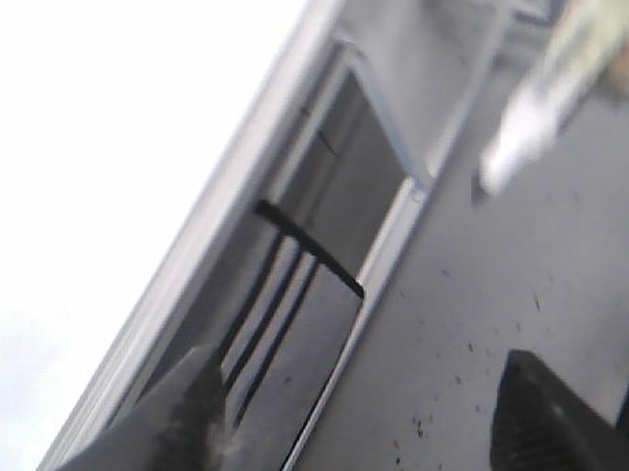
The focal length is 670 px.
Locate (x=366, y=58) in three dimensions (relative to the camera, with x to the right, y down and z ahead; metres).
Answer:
(0.039, -0.133, 0.501)

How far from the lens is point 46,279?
0.321 meters

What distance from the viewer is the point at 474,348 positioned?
1.093 meters

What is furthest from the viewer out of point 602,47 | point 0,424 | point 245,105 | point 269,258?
point 269,258

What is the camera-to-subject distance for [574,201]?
1.116m

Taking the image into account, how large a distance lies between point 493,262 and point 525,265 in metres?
0.052

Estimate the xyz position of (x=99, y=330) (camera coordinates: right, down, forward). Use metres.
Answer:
(-0.103, 0.045, 0.338)

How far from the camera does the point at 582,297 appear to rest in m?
1.066

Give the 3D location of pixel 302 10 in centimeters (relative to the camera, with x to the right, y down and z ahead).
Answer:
(-0.6, -12.3, 36.7)

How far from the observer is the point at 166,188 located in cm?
34.3

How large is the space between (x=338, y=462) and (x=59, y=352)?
84.6cm

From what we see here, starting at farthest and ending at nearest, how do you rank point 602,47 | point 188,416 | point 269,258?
1. point 269,258
2. point 602,47
3. point 188,416

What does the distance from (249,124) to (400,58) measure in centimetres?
24.9

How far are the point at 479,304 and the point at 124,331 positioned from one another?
2.800 feet

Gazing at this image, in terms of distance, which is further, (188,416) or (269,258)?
(269,258)

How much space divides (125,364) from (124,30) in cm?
16.1

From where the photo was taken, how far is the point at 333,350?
0.689 metres

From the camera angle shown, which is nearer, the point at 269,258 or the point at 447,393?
the point at 269,258

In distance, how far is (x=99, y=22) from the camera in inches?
12.34

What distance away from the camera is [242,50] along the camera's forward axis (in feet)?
1.156

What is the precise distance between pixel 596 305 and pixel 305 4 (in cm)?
85.7

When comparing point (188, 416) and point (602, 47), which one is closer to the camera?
point (188, 416)

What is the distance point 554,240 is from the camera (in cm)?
110.6
